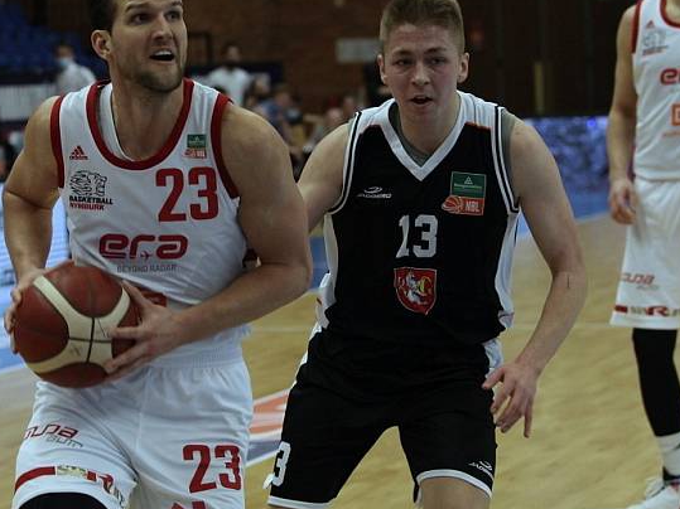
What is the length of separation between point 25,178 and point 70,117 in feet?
0.71

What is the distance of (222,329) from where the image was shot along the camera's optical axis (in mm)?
3592

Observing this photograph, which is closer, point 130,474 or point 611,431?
point 130,474

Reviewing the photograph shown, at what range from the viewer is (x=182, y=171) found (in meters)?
3.60

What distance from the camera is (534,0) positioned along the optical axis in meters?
24.9

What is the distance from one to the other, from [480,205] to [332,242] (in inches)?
15.4

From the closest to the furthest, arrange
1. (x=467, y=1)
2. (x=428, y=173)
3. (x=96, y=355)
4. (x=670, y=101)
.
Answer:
1. (x=96, y=355)
2. (x=428, y=173)
3. (x=670, y=101)
4. (x=467, y=1)

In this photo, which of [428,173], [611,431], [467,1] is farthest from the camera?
[467,1]

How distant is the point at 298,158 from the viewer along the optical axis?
18.6m

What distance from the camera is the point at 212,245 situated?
3.66 m

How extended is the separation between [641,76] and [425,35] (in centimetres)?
208

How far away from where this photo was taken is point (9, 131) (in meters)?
13.7

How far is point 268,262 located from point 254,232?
0.08 metres

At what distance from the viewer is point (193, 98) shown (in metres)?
3.64

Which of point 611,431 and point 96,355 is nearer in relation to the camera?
point 96,355

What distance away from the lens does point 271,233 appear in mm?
3650

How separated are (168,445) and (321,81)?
882 inches

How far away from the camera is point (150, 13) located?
3.56m

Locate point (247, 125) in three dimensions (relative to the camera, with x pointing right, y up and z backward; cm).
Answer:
(-19, 27, -362)

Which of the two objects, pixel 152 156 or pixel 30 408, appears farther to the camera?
pixel 30 408

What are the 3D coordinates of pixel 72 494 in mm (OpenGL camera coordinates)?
(-526, -473, -3394)

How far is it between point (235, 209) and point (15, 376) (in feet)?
20.5

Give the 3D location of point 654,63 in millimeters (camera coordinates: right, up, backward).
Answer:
(1078, 656, -5943)
